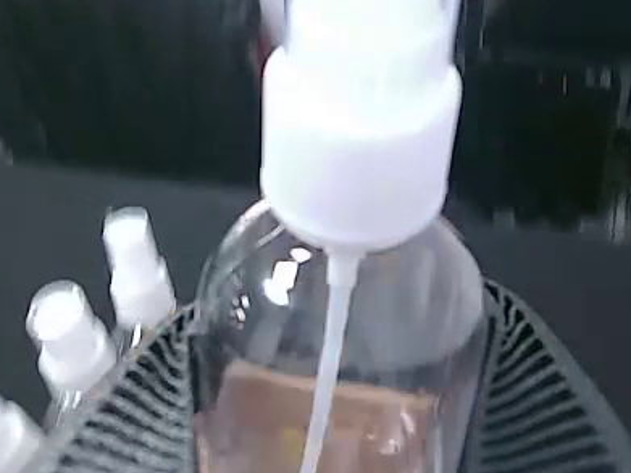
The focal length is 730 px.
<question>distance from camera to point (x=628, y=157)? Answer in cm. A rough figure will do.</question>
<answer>167 cm</answer>
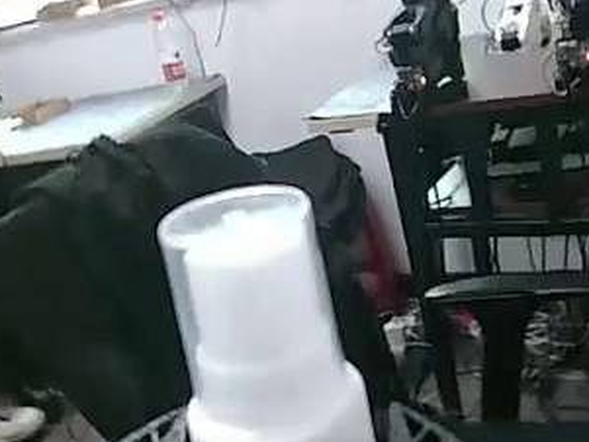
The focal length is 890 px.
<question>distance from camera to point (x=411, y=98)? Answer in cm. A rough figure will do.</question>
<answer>132 cm</answer>
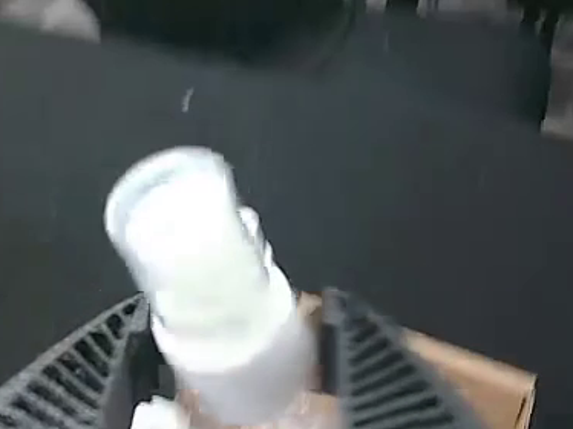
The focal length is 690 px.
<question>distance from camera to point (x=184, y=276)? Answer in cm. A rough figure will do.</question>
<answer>10 cm</answer>
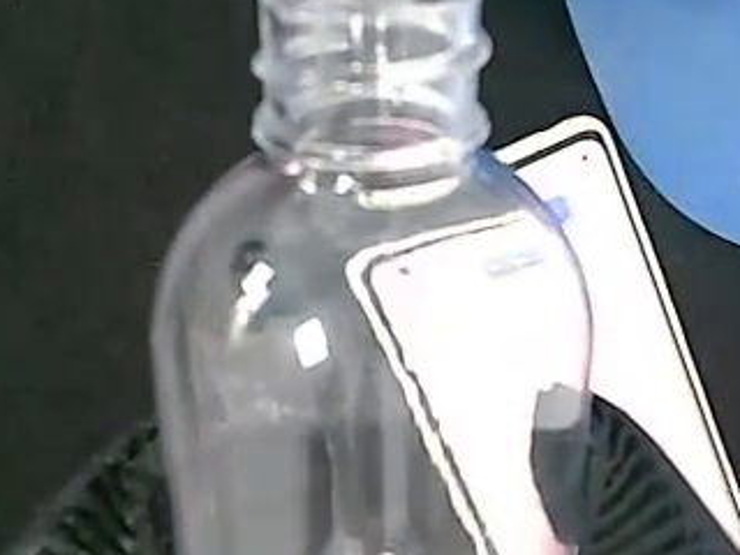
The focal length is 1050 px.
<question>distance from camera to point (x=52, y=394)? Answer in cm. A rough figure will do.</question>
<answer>25 cm</answer>
